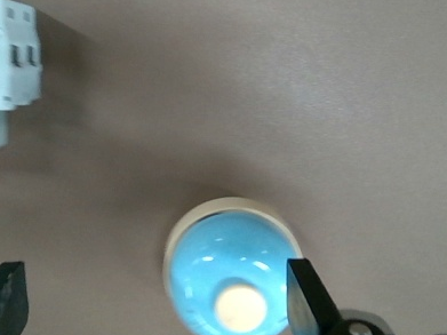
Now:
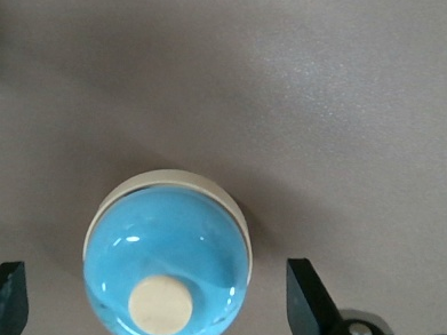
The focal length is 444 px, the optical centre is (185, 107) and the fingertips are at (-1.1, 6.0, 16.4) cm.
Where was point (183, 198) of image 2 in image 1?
[244, 220]
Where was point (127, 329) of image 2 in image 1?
[211, 329]
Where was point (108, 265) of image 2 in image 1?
[191, 280]
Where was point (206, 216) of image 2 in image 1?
[264, 234]
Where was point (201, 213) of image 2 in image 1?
[260, 231]
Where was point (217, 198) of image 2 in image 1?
[269, 217]
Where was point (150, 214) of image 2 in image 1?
[220, 236]
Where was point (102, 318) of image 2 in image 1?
[188, 321]
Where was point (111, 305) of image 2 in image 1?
[198, 311]
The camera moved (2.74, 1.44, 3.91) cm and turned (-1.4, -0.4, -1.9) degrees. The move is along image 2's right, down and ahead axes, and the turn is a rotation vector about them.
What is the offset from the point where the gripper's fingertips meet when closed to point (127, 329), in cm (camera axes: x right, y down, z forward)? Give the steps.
Same point in image 1: (211, 329)
Lens distortion: small
Corrected for the turn = (211, 329) rotated by (1.4, 0.4, 1.9) degrees = (207, 316)
Parallax in x = 207 - 127 = 80 px
Pixels from centre = 207 - 185 = 22 px
Depth = (focal length × move right - pixels from centre × move ahead) / parallax = (444 × 2.74 - 22 × 3.91) / 80 = (1216.56 - 86.02) / 80 = 1130.54 / 80 = 14.1 cm
Right of the camera = (x - centre x) × depth / focal length = (127 - 185) × 14.1 / 444 = -1.8 cm
Down from the camera = (y - centre y) × depth / focal length = (329 - 107) × 14.1 / 444 = 7.0 cm
Offset = (right, down, depth) - fingertips = (-1.8, 7.0, 14.1) - (-1.1, 6.0, 16.4) = (-0.7, 1.0, -2.3) cm
Between the fingers? yes
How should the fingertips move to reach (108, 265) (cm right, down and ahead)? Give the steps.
Same point in image 1: (191, 280)
Lens distortion: small
Corrected for the turn = (191, 280) rotated by (1.4, 0.4, 1.9) degrees = (189, 268)
Parallax in x = 189 - 108 = 81 px
Pixels from centre = 189 - 185 = 4 px
Depth = (focal length × move right - pixels from centre × move ahead) / parallax = (444 × 2.74 - 4 × 3.91) / 81 = (1216.56 - 15.64) / 81 = 1200.92 / 81 = 14.8 cm
Right of the camera = (x - centre x) × depth / focal length = (108 - 185) × 14.8 / 444 = -2.6 cm
Down from the camera = (y - centre y) × depth / focal length = (265 - 107) × 14.8 / 444 = 5.3 cm
Offset = (right, down, depth) - fingertips = (-2.6, 5.3, 14.8) - (-1.1, 6.0, 16.4) = (-1.5, -0.7, -1.6) cm
Between the fingers? yes
